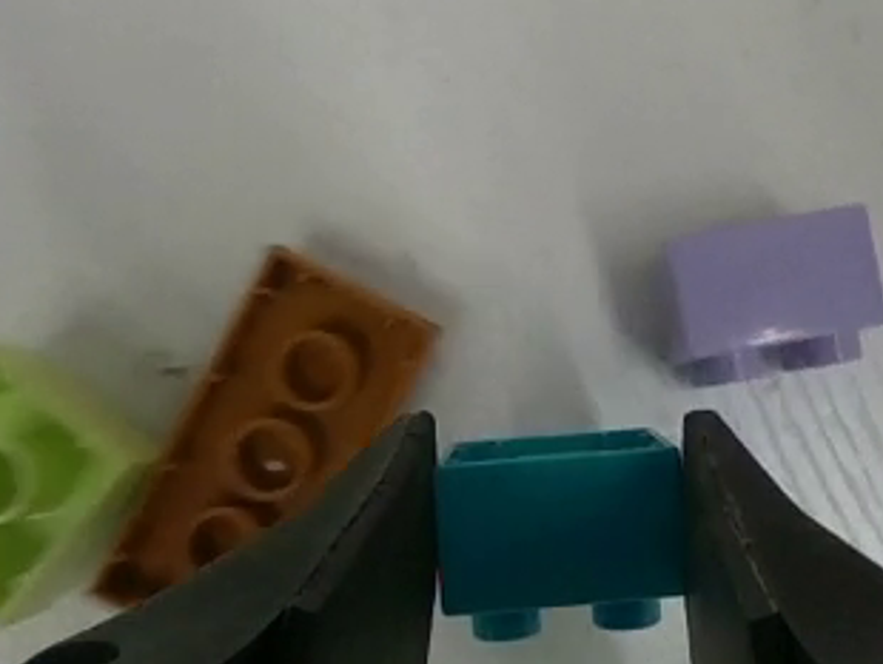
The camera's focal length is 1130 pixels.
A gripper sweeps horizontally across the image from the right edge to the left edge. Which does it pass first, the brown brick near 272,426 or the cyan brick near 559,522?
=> the cyan brick
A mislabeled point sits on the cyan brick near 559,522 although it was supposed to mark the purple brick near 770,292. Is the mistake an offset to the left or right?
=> left
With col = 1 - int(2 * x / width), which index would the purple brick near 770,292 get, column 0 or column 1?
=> column 0
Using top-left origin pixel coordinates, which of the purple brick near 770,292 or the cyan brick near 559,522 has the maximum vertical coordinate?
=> the cyan brick
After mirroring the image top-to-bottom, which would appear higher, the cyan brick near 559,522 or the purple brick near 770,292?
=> the cyan brick
